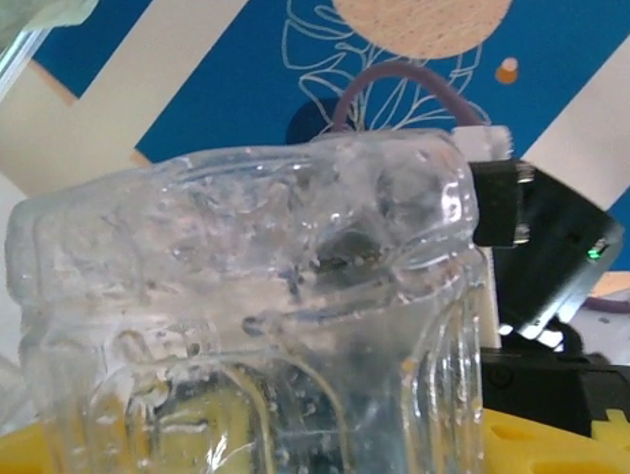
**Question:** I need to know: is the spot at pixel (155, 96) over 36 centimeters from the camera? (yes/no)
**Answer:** Yes

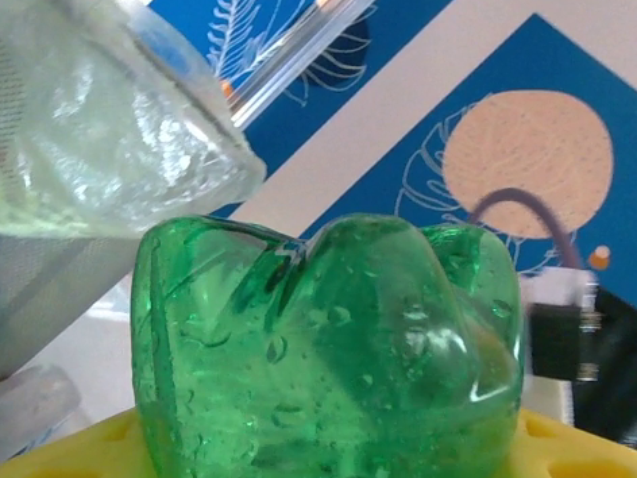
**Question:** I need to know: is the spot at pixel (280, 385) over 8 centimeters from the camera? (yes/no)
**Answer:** No

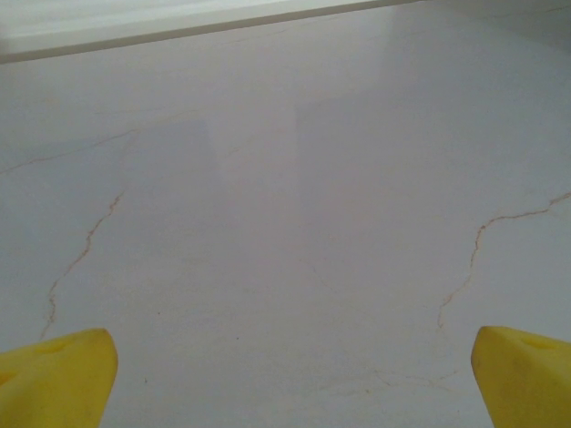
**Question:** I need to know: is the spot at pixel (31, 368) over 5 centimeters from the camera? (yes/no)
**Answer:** Yes

